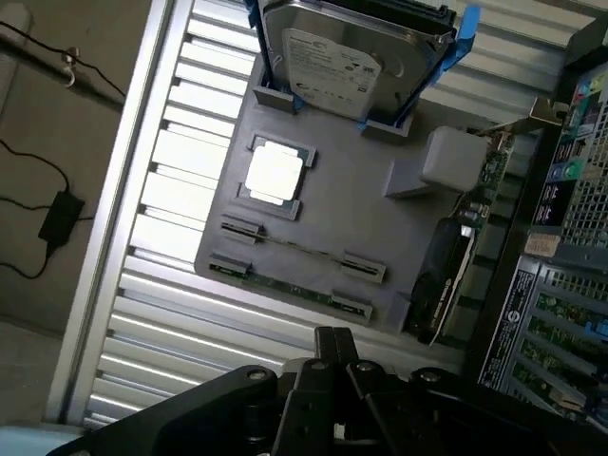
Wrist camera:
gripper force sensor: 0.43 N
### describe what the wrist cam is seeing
A gripper is above a grey fixture holding computer parts, including a hard drive, a CPU and memory sticks, on a slatted metal table next to an open computer chassis.

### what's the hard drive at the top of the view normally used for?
It's used to store computer data.

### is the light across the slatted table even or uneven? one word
Uneven

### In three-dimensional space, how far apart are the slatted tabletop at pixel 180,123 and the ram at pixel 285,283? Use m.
0.173

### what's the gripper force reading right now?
The gripper force reads 0.43 N.

